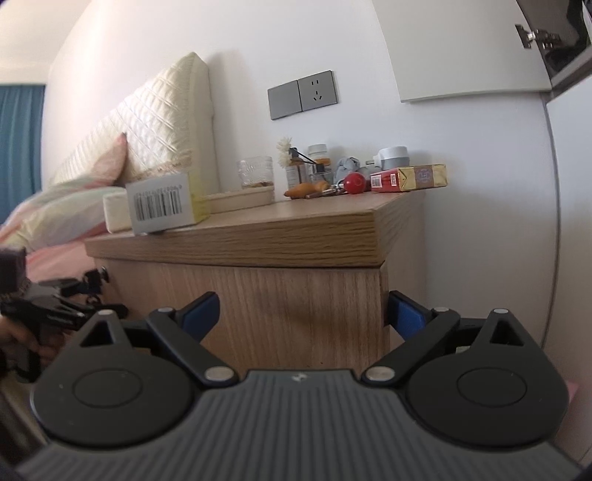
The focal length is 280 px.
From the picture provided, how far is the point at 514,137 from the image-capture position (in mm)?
400

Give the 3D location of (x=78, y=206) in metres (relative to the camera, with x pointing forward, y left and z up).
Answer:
(0.424, 0.451, 0.046)

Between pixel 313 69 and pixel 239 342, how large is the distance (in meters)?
0.599

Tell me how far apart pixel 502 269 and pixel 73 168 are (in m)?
1.680

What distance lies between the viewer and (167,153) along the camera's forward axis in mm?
630

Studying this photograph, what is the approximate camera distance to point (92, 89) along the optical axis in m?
1.051

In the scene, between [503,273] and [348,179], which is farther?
[503,273]

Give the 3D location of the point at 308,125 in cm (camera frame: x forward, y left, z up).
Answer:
(59.9, -1.8, 23.5)

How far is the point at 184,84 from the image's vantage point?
2.048 ft

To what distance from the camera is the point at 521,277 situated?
1.437ft

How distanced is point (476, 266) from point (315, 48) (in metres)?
0.608

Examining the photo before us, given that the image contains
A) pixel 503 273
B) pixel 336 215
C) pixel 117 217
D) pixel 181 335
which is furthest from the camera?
pixel 503 273

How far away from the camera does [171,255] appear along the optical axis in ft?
0.605

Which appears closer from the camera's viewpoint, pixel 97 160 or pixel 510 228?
pixel 510 228

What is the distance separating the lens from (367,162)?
49.9cm

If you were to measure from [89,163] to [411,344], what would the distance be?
1273mm

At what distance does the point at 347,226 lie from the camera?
11.9cm

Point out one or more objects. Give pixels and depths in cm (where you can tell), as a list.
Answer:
- glass (255, 172)
- tray (240, 195): 41.9 cm
- yellow box (166, 204): 18.1 cm
- red ball (353, 183): 34.8 cm
- wall socket (303, 94): 58.7 cm
- red-and-gold box (409, 177): 22.4 cm
